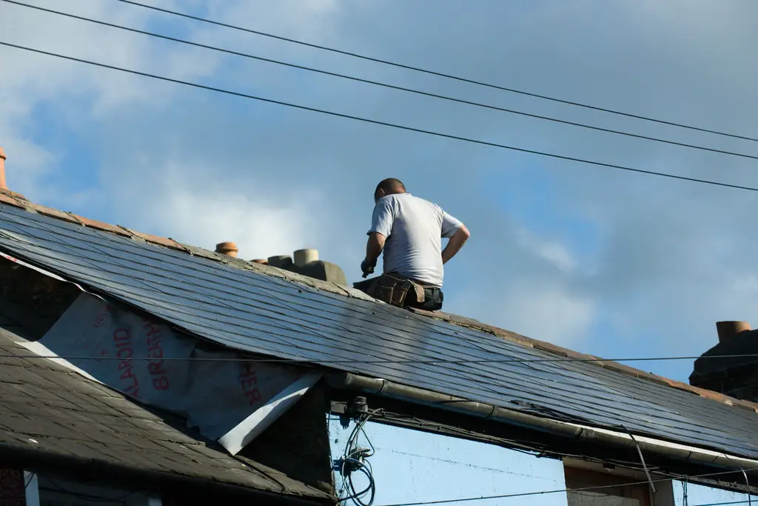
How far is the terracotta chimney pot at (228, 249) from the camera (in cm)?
2976.7
